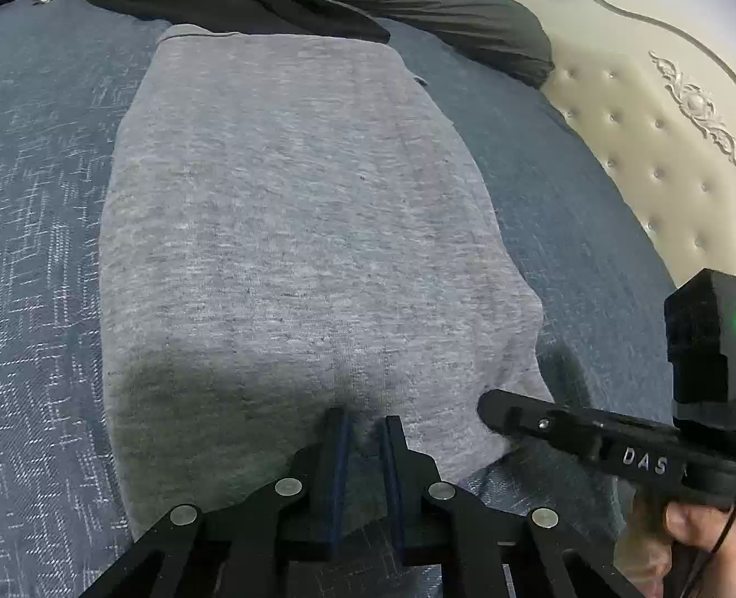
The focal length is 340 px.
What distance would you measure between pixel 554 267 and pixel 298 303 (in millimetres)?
302

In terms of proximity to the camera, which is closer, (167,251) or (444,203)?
(167,251)

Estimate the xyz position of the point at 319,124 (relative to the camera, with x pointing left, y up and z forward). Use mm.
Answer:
(28, 102, 182)

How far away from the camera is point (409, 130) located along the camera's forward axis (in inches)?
7.90

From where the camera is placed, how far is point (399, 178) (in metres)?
0.183

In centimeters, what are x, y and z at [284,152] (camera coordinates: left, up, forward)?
(4.2, 7.6, 16.1)

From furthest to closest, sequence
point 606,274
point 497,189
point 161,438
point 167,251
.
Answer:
point 606,274
point 497,189
point 167,251
point 161,438

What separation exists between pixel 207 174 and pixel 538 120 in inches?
31.85

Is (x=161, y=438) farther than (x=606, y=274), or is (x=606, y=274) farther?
(x=606, y=274)

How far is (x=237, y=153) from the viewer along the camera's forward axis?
149mm

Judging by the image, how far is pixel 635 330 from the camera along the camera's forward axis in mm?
374

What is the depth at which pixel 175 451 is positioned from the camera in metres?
0.093

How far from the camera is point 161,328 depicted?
10.1 centimetres

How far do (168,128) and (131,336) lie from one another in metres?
0.112

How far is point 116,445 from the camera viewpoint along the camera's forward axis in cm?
8.6

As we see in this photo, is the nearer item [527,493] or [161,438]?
[161,438]

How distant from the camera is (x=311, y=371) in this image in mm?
121

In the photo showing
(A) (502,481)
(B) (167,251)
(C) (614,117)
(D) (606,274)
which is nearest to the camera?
(B) (167,251)

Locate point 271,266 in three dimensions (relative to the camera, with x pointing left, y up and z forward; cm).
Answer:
(3.7, 1.3, 13.0)

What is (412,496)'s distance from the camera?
75mm

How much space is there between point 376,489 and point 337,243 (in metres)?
0.105

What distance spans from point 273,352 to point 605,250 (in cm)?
53.9

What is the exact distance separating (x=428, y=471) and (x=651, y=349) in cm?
49.9
